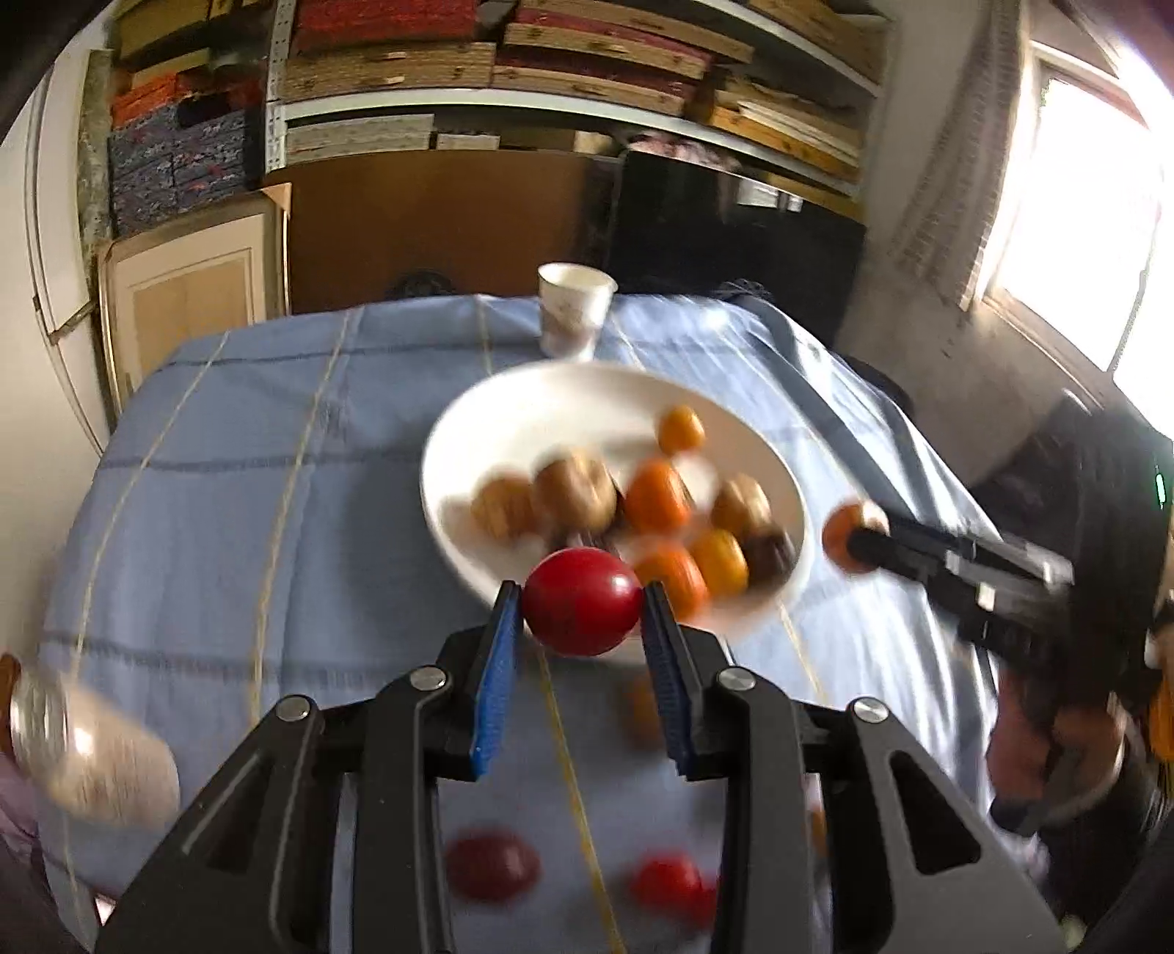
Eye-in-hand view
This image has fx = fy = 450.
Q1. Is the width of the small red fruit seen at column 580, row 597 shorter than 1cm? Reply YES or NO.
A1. NO

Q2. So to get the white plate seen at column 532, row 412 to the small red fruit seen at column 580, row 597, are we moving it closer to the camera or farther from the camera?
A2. closer

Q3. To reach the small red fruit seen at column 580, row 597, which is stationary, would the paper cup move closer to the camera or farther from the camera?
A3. closer

